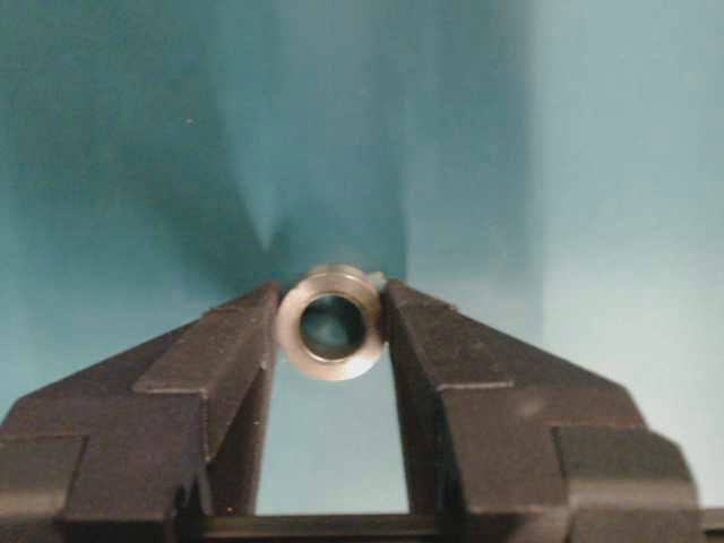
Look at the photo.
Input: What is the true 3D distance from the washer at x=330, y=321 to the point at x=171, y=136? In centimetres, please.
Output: around 5.4 centimetres
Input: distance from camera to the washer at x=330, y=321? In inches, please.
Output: around 6.6 inches
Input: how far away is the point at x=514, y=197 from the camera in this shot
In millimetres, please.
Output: around 158 millimetres
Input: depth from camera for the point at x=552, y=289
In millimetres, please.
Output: around 164 millimetres
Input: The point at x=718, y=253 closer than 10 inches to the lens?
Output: yes
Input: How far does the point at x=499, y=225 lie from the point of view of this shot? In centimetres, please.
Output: around 16.0 centimetres
